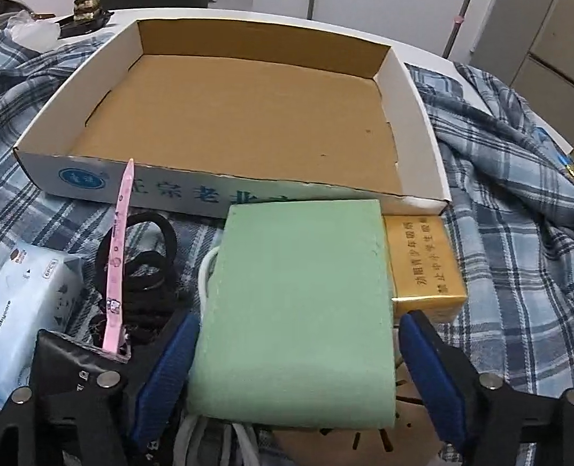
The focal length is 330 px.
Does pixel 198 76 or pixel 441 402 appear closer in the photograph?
pixel 441 402

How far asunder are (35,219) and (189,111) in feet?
0.44

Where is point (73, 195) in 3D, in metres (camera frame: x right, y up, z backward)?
(-0.127, 0.022, -0.165)

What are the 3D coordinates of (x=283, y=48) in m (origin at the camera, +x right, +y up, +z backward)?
(-0.004, 0.165, -0.262)

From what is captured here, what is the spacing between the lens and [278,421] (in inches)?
3.72

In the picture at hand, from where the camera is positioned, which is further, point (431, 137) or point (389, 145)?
point (389, 145)

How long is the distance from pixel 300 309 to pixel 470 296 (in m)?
0.11

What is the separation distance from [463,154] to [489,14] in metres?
1.24

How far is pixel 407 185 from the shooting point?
198mm

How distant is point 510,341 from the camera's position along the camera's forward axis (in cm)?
15.5

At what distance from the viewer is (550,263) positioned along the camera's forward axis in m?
0.18

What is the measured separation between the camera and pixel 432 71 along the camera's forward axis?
0.33 m

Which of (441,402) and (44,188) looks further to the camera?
(44,188)

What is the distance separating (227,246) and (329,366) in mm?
66

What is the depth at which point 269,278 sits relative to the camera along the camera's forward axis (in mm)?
126

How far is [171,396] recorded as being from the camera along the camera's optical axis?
8.3cm

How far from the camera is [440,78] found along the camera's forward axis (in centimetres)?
31.7

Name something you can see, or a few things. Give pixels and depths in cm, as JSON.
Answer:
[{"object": "pale blue tissue pack", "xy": [23, 309], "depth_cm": 10.3}, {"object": "empty cardboard box", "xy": [237, 186], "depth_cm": 14.7}, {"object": "round tan disc", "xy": [350, 448], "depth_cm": 10.2}, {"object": "gold box", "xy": [425, 266], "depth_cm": 13.2}, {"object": "plaid shirt", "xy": [527, 255], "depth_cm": 18.8}, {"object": "pink strip", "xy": [117, 255], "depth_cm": 12.0}]
